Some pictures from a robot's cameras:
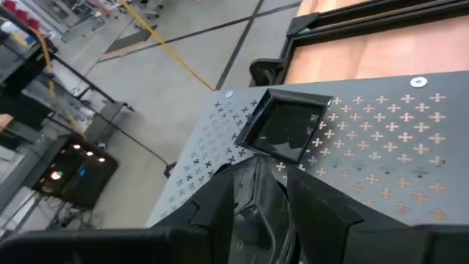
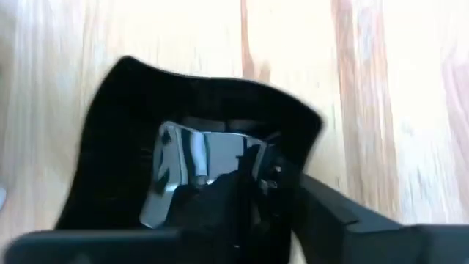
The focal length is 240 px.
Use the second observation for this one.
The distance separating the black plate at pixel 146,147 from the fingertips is 6.0 centimeters.
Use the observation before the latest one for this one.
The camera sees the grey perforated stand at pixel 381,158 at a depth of 15.4 centimeters.
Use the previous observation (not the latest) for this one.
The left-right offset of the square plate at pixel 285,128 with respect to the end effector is 3.1 centimeters to the right.
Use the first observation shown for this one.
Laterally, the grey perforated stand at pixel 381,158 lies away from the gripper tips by 8.5 centimeters to the right.
